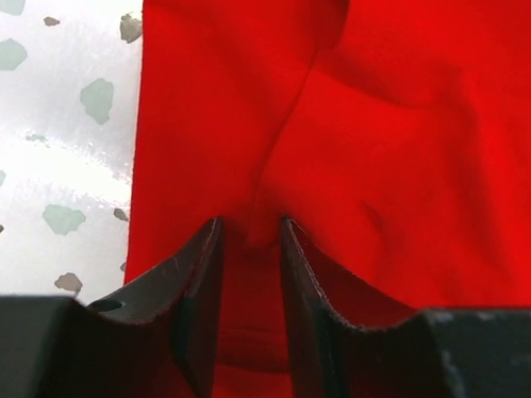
[request] How far must the end effector move forward until its tips are level with the red cloth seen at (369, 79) (inches)?
[reply] 1.1
[request] what's the side-to-side gap from the fingers to the red cloth
(Unit: inches) Count right as positive.
[reply] +1.5
